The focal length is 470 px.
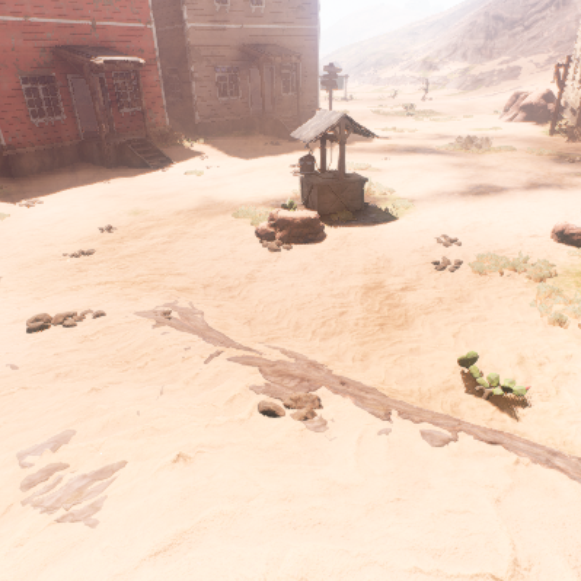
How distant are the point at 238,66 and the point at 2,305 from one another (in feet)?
70.6

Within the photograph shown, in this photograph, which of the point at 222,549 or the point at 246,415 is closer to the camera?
the point at 222,549

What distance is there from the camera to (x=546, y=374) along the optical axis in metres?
5.68

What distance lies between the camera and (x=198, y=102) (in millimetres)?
24108

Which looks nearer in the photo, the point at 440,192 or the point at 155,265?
the point at 155,265

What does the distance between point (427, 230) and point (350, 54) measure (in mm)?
80825

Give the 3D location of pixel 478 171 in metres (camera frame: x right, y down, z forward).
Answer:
(6.50, -4.05, 16.64)

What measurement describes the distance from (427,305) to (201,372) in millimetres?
5340

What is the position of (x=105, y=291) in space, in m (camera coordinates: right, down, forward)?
(-2.79, 0.05, 7.03)

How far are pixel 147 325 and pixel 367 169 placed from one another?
44.5 ft

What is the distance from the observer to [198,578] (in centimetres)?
104

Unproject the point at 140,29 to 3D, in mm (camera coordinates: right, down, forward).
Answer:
(-6406, -10978, 20937)

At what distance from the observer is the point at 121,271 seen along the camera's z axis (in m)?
8.60

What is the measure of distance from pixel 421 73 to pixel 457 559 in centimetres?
6519

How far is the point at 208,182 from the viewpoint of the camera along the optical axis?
15.8 m

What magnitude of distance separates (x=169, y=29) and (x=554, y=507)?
26.9 m

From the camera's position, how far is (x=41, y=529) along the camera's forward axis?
4.65 feet

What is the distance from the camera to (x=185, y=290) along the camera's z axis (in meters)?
7.79

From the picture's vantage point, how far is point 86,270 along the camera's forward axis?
28.9 ft

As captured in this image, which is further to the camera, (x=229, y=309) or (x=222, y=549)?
(x=229, y=309)

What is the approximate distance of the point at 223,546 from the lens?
1124 mm

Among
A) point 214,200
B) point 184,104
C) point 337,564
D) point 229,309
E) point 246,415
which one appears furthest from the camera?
point 184,104

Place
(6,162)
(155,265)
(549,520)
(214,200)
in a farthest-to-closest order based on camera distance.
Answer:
(6,162) → (214,200) → (155,265) → (549,520)
